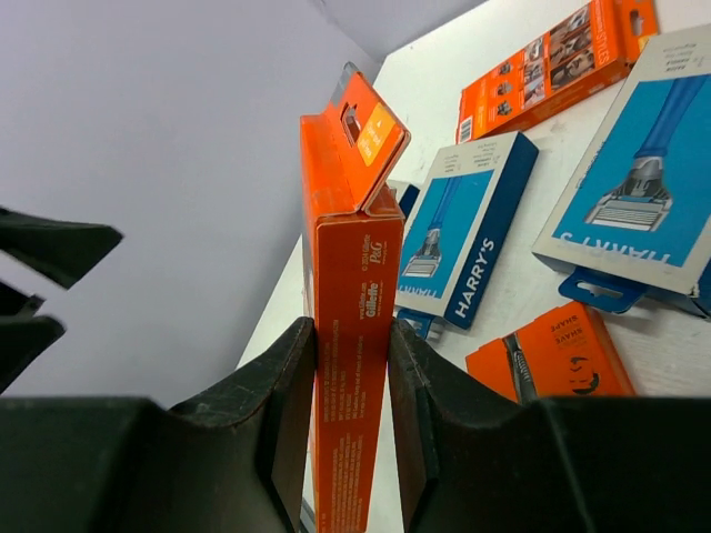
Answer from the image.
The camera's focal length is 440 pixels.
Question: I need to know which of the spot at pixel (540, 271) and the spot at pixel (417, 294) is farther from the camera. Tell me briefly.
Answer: The spot at pixel (417, 294) is further away.

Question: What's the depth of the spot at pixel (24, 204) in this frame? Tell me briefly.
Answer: It's 640 mm away.

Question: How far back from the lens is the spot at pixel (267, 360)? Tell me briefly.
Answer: It's about 102 mm away.

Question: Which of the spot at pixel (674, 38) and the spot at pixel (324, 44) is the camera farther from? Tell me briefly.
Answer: the spot at pixel (324, 44)

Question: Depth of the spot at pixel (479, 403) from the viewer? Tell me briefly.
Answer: Its depth is about 75 mm.

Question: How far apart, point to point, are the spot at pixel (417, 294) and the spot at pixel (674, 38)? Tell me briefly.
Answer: Roughly 275 mm in a straight line.

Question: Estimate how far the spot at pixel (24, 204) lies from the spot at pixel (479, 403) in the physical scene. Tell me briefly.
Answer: Roughly 768 mm.

